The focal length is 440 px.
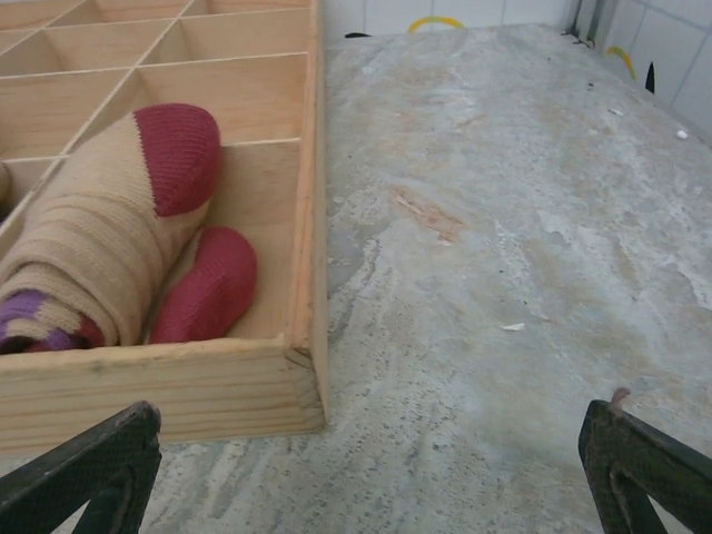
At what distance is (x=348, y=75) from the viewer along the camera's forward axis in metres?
0.378

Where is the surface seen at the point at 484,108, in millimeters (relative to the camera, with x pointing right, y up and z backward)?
(91, 117, -319)

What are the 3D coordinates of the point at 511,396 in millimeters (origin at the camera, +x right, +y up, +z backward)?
(53, -45, -152)

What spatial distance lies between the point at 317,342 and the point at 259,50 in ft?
0.947

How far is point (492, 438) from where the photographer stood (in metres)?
0.141

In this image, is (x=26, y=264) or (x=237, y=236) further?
(x=237, y=236)

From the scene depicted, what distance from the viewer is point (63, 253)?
5.13 inches

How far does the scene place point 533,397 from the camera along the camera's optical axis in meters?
0.151

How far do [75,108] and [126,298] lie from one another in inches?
7.39

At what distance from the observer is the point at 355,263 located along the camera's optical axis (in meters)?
0.205

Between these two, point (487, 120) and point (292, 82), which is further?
point (487, 120)

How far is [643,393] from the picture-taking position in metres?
0.150

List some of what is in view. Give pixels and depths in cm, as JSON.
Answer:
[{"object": "tan sock", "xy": [100, 234], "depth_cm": 14.1}]

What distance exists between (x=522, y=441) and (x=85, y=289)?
145 millimetres

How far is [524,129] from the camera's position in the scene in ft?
0.957

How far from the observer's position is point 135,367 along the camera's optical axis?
0.369 feet

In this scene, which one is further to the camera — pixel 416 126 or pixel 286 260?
pixel 416 126

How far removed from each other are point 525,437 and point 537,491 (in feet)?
0.054
